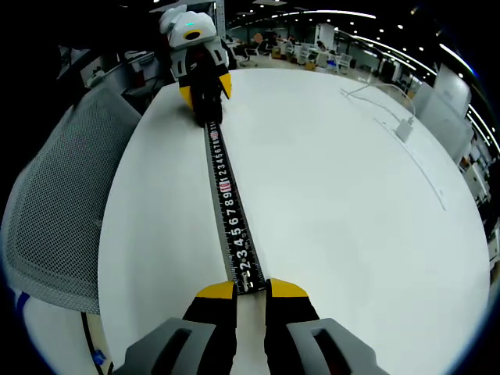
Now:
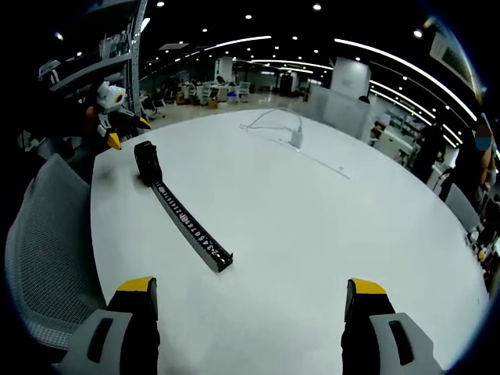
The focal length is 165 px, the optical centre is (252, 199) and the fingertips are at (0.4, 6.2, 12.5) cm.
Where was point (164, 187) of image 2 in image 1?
[218, 132]
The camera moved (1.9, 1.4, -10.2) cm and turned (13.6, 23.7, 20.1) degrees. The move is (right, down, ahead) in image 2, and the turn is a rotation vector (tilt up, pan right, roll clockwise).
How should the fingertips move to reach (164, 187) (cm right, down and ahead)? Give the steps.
In image 1: (218, 132)
Lens distortion: too large to triangulate
Depth ≈ 28.9 cm
Right of the camera ≈ -17.0 cm
Down from the camera ≈ -2.4 cm
Offset = (right, down, depth) − fingertips = (-17.0, -2.4, 28.9) − (0.4, 6.2, 12.5) = (-17.4, -8.6, 16.4) cm
Would closing now pinch that exact spot? no
